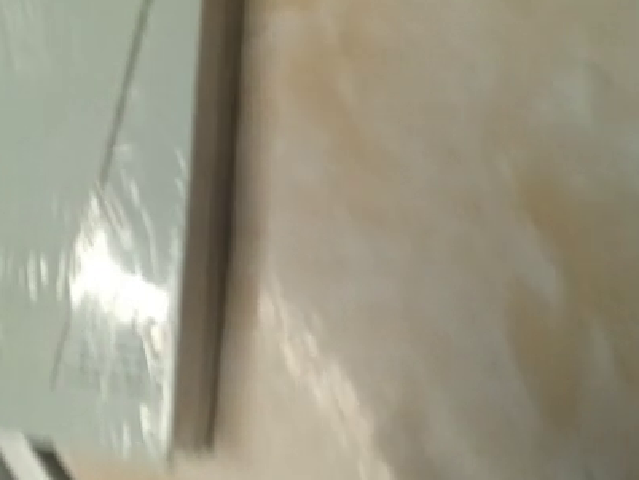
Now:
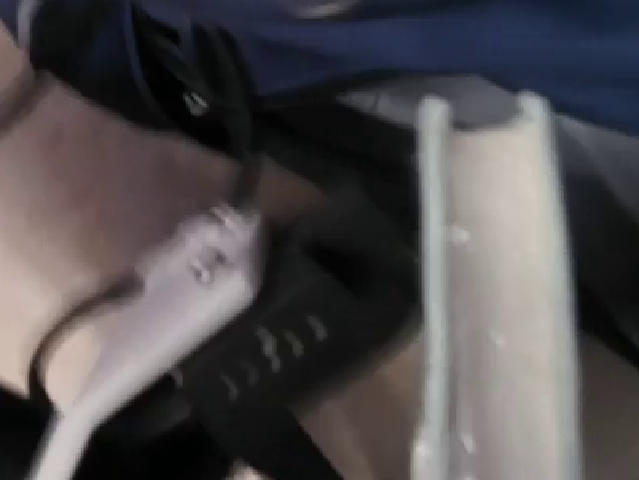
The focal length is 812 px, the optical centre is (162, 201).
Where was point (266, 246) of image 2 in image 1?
moved
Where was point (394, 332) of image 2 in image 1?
moved
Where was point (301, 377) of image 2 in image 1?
moved
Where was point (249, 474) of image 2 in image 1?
out of view
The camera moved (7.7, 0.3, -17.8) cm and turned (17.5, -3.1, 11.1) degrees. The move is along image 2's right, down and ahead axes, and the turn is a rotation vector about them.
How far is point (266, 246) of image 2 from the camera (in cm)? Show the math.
Match in image 1: it moved, so can't triangulate
Depth by eye ≈ 14.4 cm
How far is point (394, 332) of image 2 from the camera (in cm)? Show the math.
Match in image 1: it moved, so can't triangulate
Depth by eye ≈ 13.5 cm
